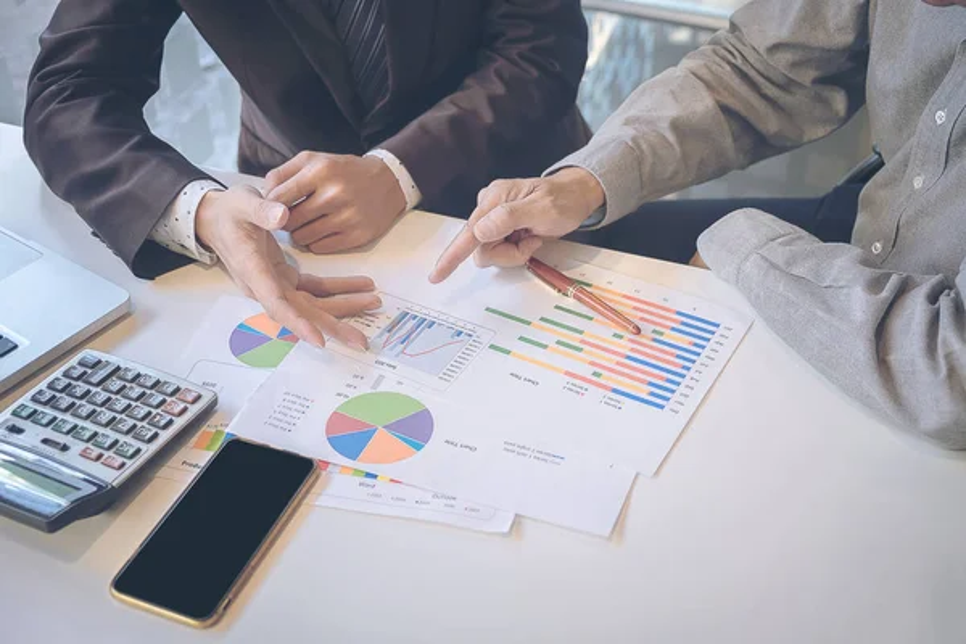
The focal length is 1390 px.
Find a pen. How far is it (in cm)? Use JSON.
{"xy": [580, 295], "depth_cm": 117.0}
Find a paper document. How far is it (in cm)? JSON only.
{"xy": [427, 440], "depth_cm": 103.9}
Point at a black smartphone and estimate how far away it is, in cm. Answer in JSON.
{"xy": [214, 533], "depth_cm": 96.9}
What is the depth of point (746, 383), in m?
1.092
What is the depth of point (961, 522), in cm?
98.1
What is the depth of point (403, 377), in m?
1.095
